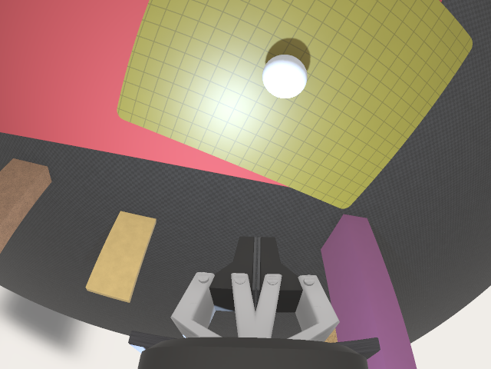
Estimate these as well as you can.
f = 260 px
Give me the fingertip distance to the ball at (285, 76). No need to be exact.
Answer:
around 9 in
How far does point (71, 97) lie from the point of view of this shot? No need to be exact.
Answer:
around 14 in
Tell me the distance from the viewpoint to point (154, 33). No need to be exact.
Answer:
around 12 in
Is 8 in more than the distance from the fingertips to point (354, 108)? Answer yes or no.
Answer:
no
